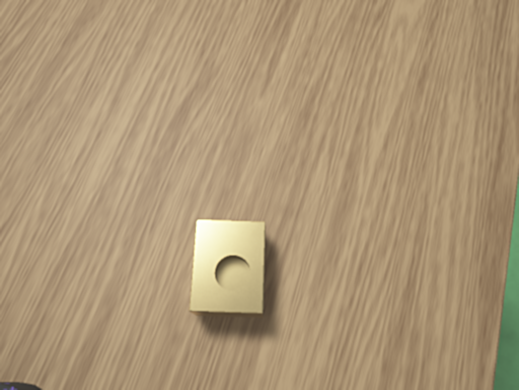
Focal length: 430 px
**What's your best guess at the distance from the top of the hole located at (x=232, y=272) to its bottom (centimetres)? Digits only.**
1

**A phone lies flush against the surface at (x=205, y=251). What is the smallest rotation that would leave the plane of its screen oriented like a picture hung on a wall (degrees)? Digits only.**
90

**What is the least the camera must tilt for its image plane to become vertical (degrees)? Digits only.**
69

